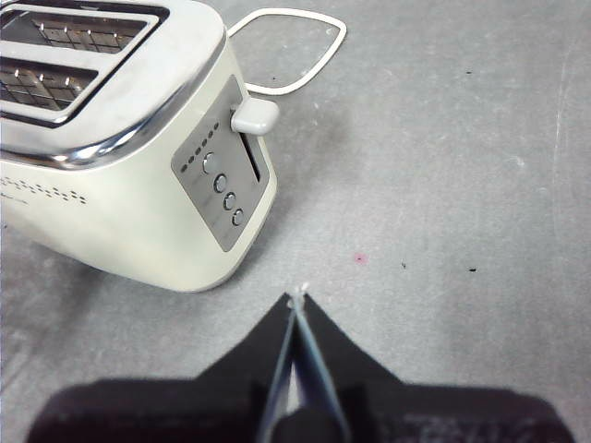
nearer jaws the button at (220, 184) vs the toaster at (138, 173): toaster
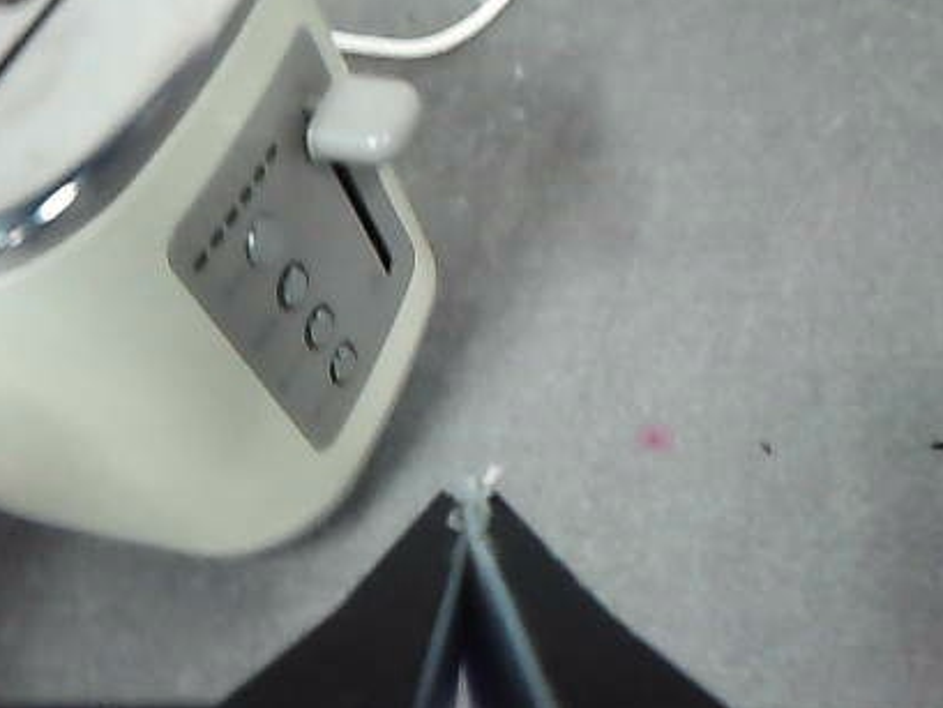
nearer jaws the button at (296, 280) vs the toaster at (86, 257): toaster
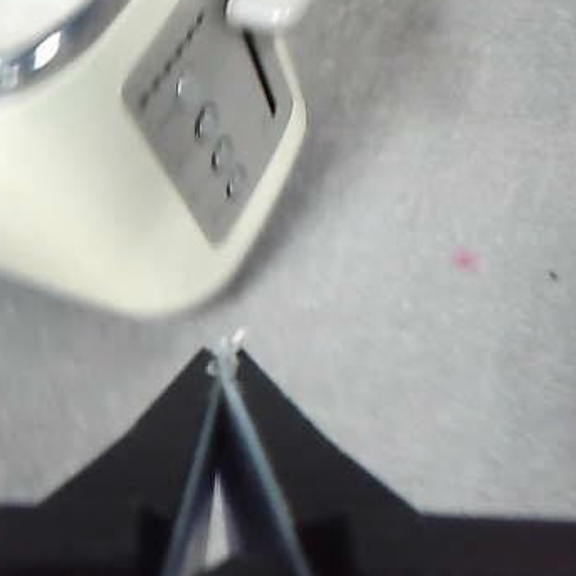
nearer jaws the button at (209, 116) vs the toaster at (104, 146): toaster
